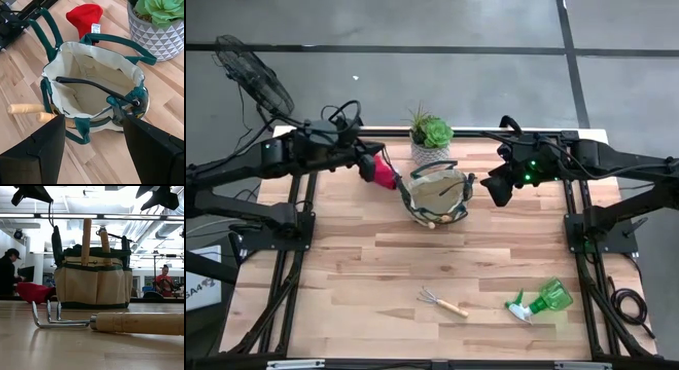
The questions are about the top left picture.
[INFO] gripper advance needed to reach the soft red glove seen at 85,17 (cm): 38.9
